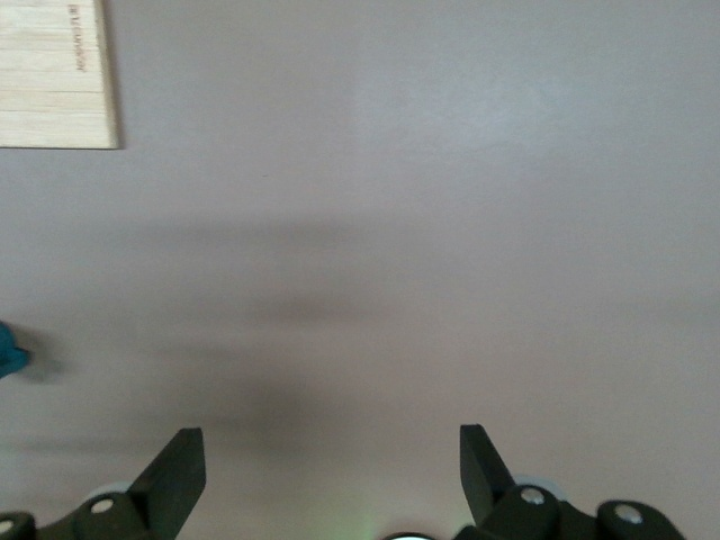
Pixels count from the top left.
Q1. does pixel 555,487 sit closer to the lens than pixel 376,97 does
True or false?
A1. False

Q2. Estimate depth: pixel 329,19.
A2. 48.9 cm

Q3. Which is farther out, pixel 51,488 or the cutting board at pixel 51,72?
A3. Pixel 51,488

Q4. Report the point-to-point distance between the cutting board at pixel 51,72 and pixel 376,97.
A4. 38.5 cm

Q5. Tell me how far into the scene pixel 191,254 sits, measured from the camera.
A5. 56.8 cm

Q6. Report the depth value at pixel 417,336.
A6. 57.4 cm

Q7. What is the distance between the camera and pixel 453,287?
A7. 55.5 cm

